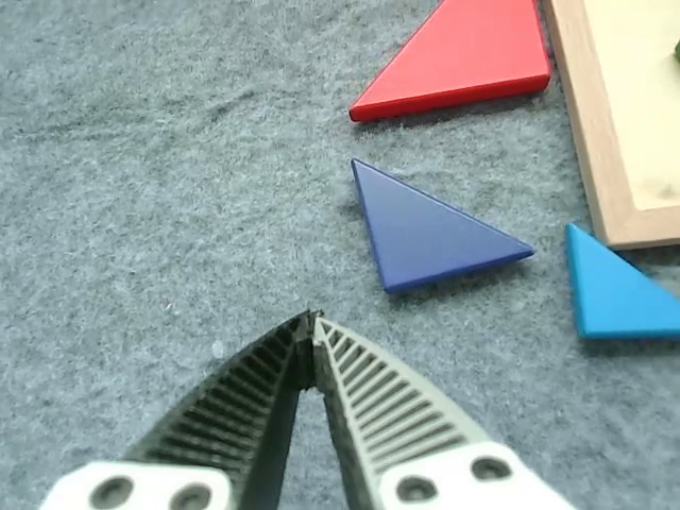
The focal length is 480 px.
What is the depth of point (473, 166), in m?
0.16
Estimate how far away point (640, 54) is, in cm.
15.8
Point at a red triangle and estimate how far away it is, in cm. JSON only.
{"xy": [478, 50], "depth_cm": 16.5}
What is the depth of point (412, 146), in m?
0.17
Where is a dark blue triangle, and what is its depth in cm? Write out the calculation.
Location: (426, 241)
Opposite edges: (400, 291), (443, 204)
Span in pixels = sqrt((443 - 400)^2 + (291 - 204)^2) = 97 px
True span ≈ 3.0 cm
Depth = focal length * true span / span in pixels = 480 * 3.0 / 97 = 14.8 cm
